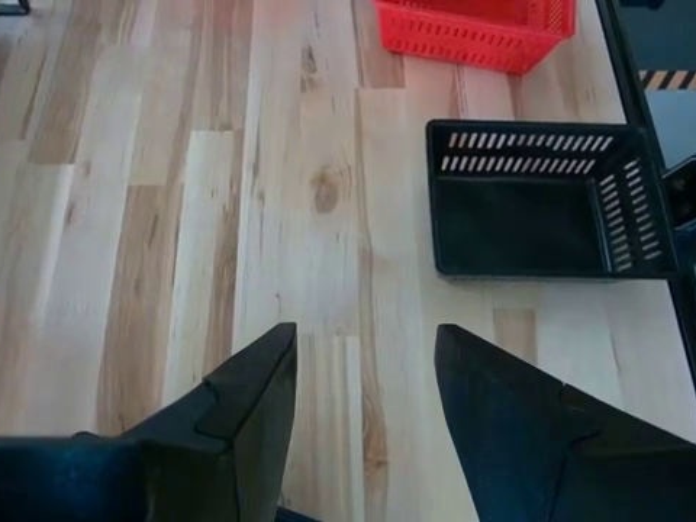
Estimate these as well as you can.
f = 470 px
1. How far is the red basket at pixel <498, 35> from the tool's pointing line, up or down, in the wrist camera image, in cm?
Up 9.9 cm
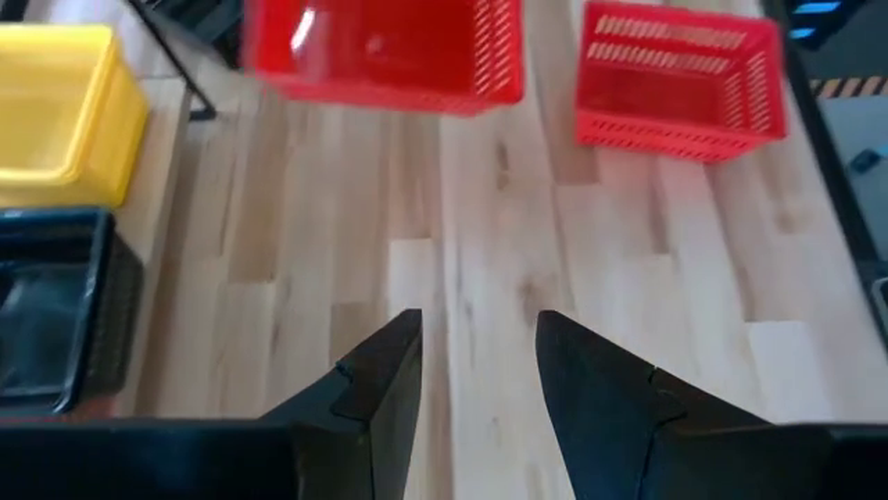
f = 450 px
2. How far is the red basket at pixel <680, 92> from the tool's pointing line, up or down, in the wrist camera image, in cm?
Up 5.5 cm
